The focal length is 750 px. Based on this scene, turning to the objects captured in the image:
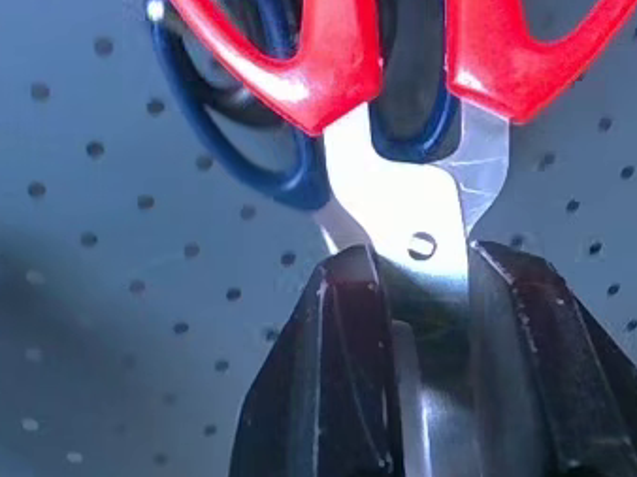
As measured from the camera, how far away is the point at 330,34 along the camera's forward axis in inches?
3.67

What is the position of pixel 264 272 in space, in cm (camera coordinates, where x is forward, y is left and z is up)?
(29.0, 2.0, -1.3)

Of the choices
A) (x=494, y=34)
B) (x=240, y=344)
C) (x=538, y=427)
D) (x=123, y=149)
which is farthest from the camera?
(x=240, y=344)

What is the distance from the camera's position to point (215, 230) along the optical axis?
0.907ft

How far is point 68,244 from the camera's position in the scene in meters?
0.270

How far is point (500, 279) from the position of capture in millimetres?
88

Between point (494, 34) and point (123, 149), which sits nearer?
point (494, 34)

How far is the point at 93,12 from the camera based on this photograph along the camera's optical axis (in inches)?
9.03

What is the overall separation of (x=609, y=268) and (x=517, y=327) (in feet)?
0.848

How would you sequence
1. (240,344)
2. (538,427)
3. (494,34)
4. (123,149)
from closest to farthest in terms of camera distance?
(538,427)
(494,34)
(123,149)
(240,344)

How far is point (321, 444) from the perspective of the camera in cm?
6.5

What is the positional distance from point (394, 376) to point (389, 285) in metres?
0.027

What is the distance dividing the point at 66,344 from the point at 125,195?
7.0 cm

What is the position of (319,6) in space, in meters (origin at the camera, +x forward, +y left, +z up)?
(0.093, 0.000, 0.029)

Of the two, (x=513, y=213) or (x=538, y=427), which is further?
(x=513, y=213)

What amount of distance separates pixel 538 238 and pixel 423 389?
8.41 inches

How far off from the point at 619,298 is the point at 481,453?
0.255 meters

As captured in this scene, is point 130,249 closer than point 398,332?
No

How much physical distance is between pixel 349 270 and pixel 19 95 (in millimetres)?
185

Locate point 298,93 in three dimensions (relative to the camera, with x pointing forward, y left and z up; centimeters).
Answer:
(9.7, 0.3, 1.9)

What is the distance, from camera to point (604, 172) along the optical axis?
287mm

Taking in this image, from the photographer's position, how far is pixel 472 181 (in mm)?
101

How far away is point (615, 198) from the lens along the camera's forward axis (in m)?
0.295
